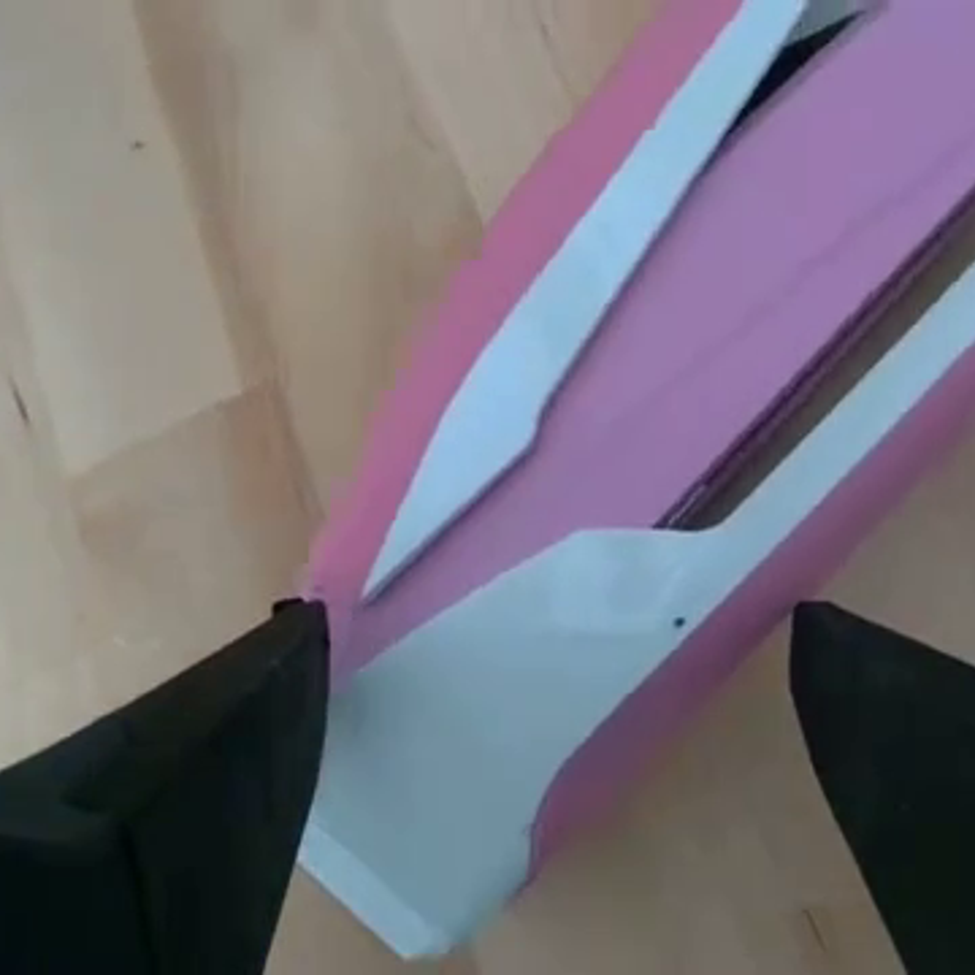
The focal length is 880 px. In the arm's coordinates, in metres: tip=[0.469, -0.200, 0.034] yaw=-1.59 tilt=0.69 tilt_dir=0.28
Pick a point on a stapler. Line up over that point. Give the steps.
Stapler: pixel (556, 572)
Where the gripper would land: (570, 648)
Gap right in the image ≈ -0.001 m
Gap up in the image ≈ 0.009 m
Image right, in the arm's axes = (cos(yaw), sin(yaw)) = (cos(-1.59), sin(-1.59)) = (-0.019, -1.000)
Image up, in the arm's axes = (-sin(yaw), cos(yaw)) = (1.000, -0.019)
Move = gap right · image right + gap up · image up = -0.001 · (-0.019, -1.000) + 0.009 · (1.000, -0.019) = (0.009, 0.001) m
New position = tip + move = (0.469, -0.200) + (0.009, 0.001) = (0.478, -0.199) m
Length of the move = √(0.009² + 0.001²) = 0.009 m
Lined up already (within 0.02 m)? 0.009 < 0.02, so yes
